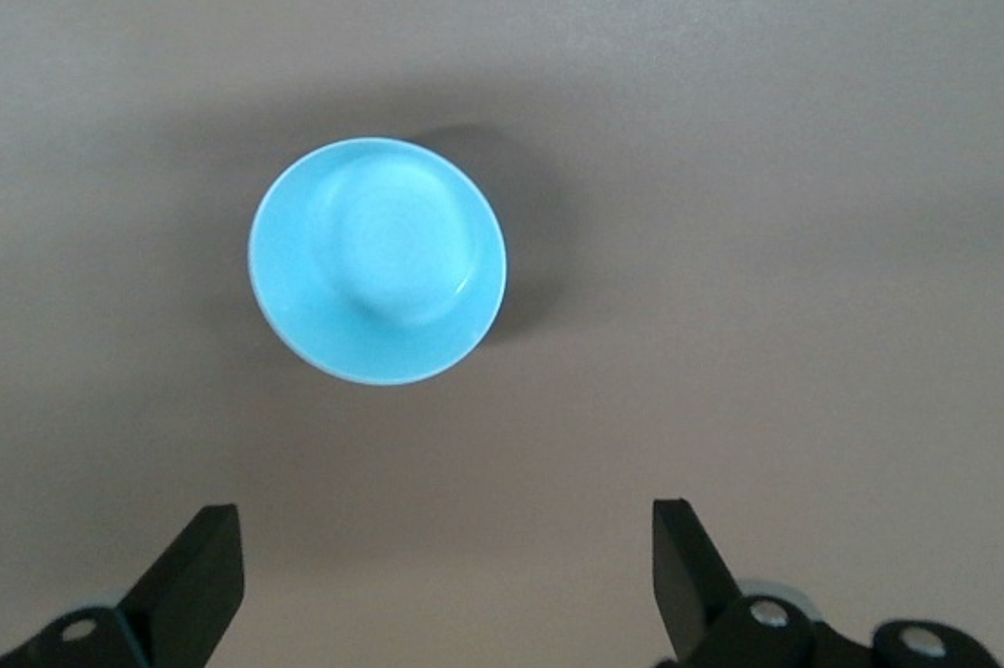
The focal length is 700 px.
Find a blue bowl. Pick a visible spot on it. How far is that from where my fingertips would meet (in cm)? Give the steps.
Where the fingertips would meet: pixel (447, 515), depth ≈ 16.4 cm
Blue bowl: pixel (374, 241), depth ≈ 37.0 cm
Forward = object depth − fingertip depth = 37.0 − 16.4 = 20.6 cm
Right of the fingertips ≈ -5.2 cm
Down from the fingertips ≈ -7.0 cm
Total distance = √(forward² + right² + down²) = √(20.6² + (-5.2)² + (-7.0)²) = 22.4 cm
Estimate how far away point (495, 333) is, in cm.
38.4
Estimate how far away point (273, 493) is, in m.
0.42
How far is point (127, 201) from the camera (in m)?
0.37
